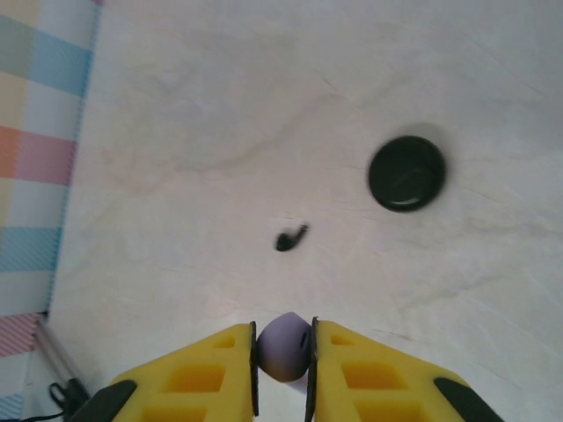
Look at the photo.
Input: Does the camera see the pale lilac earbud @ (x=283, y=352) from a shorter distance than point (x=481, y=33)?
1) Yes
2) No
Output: 1) Yes
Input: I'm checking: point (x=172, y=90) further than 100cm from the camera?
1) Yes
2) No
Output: 2) No
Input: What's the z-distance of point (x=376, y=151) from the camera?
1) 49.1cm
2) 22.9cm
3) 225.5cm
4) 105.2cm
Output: 2) 22.9cm
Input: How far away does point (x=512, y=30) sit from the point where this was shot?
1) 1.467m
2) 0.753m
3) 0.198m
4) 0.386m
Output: 3) 0.198m
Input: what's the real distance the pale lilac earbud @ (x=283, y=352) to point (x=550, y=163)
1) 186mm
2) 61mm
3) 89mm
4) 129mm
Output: 1) 186mm
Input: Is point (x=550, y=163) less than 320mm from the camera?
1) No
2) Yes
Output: 2) Yes
